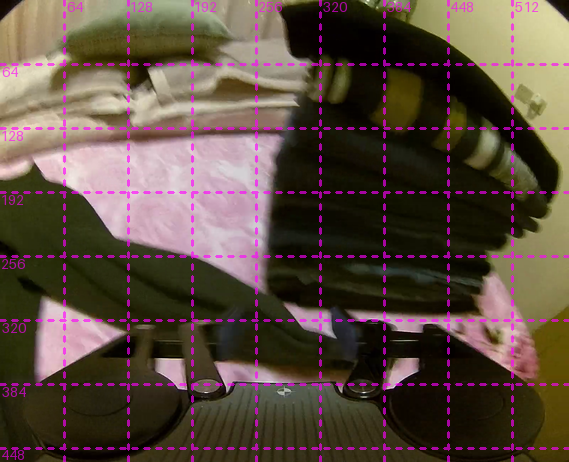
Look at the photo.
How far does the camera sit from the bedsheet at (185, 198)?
~31.8 centimetres
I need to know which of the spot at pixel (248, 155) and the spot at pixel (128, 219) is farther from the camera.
The spot at pixel (248, 155)
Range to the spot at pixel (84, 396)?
~4.2 centimetres
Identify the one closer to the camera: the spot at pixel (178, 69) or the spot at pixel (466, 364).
The spot at pixel (466, 364)
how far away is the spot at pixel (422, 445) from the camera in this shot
~3.4 centimetres
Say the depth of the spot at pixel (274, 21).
~39.1 centimetres
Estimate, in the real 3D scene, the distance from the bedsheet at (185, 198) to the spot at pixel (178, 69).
~26.4 centimetres
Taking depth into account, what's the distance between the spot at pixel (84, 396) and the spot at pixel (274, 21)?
~59.8 centimetres
